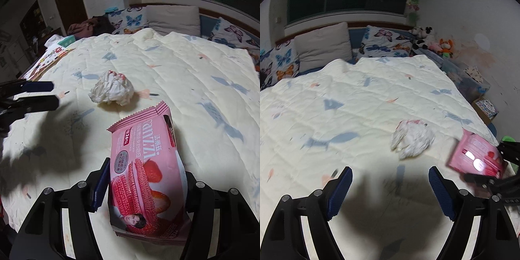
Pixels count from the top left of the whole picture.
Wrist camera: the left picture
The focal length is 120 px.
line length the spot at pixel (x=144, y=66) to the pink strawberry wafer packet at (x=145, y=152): 20.5 cm
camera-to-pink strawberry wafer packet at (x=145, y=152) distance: 8.8 cm
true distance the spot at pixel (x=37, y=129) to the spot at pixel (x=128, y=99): 19.3 cm
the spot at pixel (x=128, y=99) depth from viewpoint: 16.2 cm
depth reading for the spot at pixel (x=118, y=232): 6.6 cm
